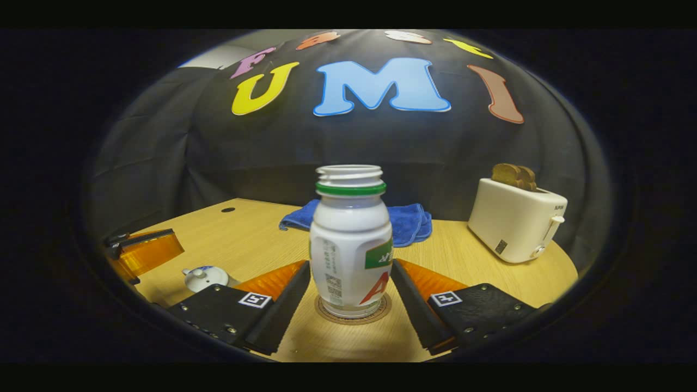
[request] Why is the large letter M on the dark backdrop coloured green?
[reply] The letter M is blue, not green.
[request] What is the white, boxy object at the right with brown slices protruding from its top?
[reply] A toaster.
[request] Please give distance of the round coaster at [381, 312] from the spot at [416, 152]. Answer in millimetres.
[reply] 388 mm
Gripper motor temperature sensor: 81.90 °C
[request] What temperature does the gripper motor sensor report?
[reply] 81.90 °C.
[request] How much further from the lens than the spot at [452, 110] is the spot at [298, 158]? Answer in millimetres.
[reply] 194 mm
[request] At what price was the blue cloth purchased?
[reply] The photo does not show the purchase price of the cloth, so I cannot tell.
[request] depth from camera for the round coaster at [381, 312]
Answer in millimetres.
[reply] 156 mm
